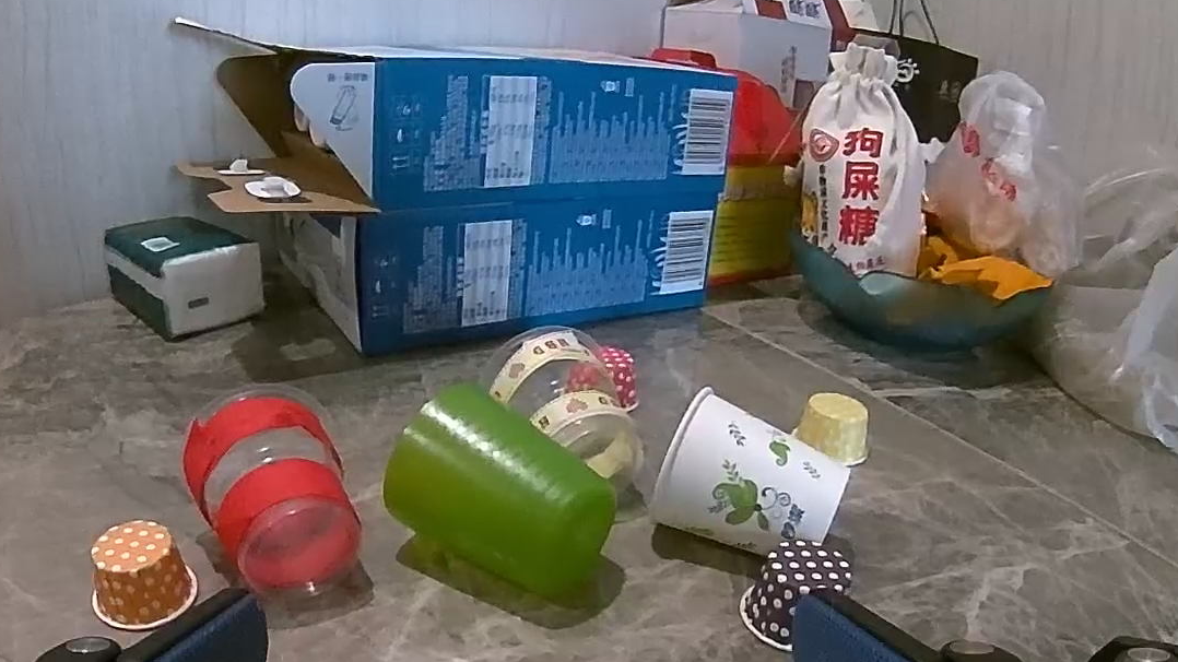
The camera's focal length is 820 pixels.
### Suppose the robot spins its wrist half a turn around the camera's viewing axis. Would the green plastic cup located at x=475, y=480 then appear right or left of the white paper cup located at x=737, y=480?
right

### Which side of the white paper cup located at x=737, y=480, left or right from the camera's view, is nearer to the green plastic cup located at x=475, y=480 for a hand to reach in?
left

